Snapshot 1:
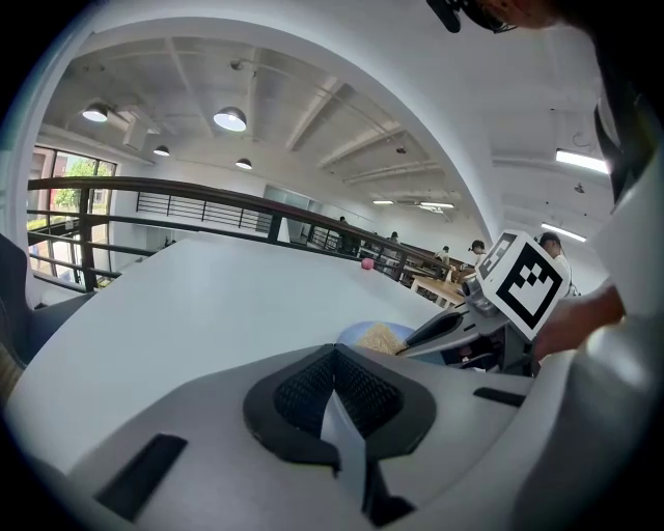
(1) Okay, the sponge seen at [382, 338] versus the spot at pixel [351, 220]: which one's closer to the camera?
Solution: The sponge seen at [382, 338].
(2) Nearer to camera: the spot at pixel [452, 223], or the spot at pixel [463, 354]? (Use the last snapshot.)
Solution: The spot at pixel [463, 354].
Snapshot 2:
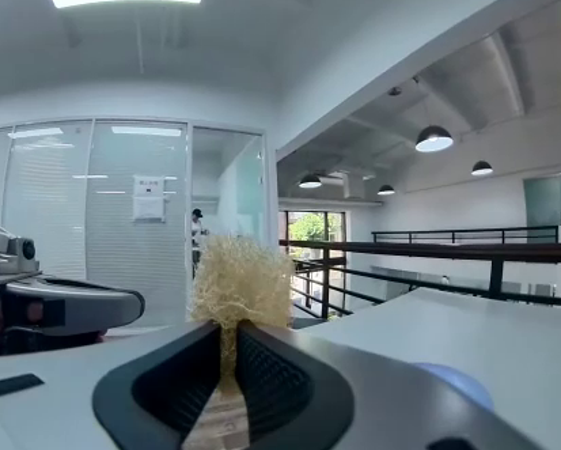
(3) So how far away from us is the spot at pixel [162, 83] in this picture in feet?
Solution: 6.4 feet.
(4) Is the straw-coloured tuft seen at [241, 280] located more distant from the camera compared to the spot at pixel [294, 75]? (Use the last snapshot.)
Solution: Nope.
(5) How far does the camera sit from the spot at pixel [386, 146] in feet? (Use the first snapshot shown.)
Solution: 11.3 feet.
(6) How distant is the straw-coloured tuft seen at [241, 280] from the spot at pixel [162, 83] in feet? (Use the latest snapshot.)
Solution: 9.5 feet.
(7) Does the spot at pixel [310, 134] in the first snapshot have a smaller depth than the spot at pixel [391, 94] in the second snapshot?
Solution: Nope.
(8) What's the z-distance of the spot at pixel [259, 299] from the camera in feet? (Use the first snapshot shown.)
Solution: 1.0 feet.
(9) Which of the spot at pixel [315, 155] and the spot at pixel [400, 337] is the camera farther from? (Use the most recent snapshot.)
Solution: The spot at pixel [315, 155].
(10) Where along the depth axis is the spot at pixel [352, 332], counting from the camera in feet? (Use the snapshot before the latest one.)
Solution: 0.7 feet.
